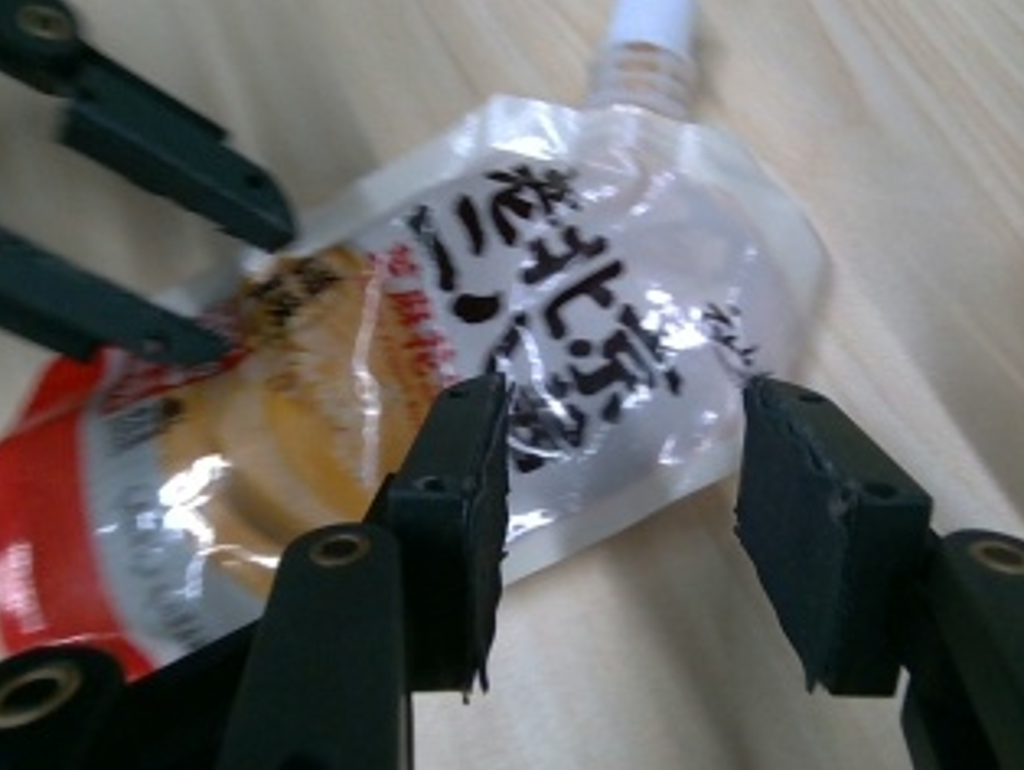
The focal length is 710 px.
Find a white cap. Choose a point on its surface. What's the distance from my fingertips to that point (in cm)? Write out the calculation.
Where the fingertips would meet: at (612, 419), depth ≈ 11.2 cm
White cap: at (640, 24), depth ≈ 13.9 cm
Ahead = object depth - fingertip depth = 13.9 - 11.2 = 2.7 cm
Right of the fingertips ≈ 0.8 cm
Down from the fingertips ≈ -7.6 cm
Straight-line distance = sqrt(ahead^2 + right^2 + down^2) = sqrt(2.7^2 + 0.8^2 + (-7.6)^2) = 8.1 cm
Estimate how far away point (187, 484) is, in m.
0.128
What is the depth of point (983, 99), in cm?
13.9
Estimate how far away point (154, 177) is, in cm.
13.1
